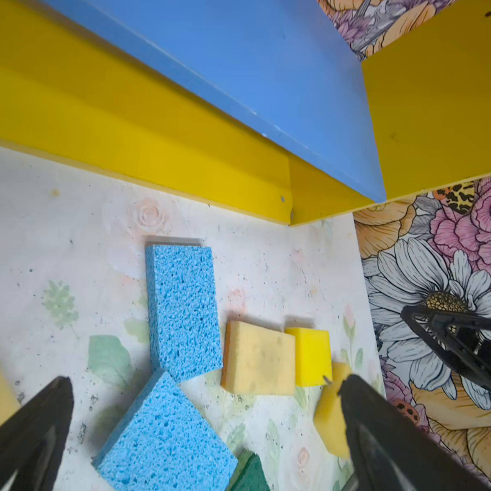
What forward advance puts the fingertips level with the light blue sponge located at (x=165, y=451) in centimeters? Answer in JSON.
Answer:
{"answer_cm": 6.4}
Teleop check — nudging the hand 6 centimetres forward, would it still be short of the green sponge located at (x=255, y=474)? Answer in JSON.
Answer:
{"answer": true}
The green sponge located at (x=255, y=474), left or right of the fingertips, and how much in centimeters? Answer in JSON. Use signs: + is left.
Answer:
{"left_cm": -5.1}
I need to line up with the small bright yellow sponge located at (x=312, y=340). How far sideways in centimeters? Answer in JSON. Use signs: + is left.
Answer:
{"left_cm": -15.3}
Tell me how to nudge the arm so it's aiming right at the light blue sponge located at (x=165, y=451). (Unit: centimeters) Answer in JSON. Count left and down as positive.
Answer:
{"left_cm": 3.3, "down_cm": 15.4}
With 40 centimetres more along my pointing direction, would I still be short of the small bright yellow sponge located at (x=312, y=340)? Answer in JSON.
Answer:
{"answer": false}
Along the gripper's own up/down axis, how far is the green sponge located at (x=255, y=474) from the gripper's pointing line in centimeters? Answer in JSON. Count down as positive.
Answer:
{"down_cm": 25.3}
